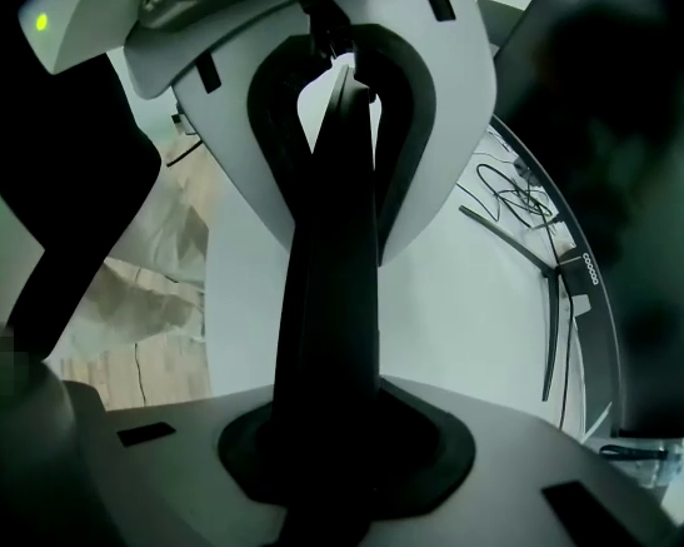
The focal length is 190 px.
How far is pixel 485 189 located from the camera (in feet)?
0.96

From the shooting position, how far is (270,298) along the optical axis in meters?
0.16

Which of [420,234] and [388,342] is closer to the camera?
[388,342]

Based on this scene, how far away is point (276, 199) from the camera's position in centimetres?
6.9

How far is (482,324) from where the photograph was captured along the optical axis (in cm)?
18.5

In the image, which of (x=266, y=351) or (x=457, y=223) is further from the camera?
(x=457, y=223)

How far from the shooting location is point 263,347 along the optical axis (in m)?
0.14

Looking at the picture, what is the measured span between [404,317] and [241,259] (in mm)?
163

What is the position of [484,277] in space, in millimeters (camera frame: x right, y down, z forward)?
(187, 3, 211)

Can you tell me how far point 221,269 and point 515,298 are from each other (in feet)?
1.20

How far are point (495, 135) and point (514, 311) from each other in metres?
0.64

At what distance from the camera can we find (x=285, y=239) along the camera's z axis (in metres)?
0.09

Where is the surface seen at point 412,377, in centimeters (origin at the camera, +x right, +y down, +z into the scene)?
(6.4, 9.6, 15.3)

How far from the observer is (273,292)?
16.1cm

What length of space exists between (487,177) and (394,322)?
38.7 centimetres

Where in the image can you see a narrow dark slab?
(324, 302)

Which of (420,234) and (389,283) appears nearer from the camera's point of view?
(389,283)

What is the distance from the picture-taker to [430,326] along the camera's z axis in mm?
174
